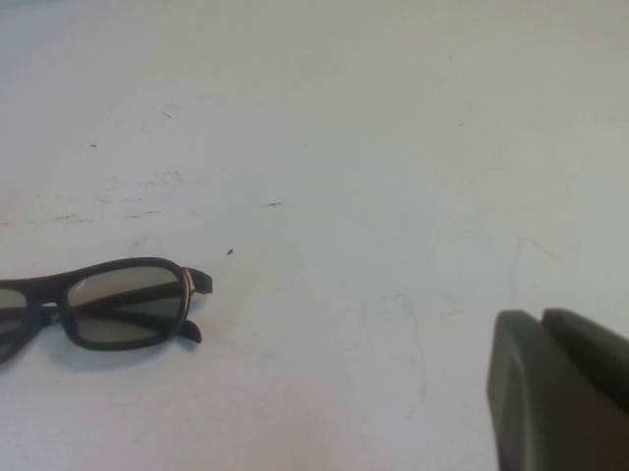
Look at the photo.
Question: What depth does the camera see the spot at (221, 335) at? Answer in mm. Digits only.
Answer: 309

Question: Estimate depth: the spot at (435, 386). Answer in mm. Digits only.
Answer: 287

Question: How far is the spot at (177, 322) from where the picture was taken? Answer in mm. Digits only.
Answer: 306

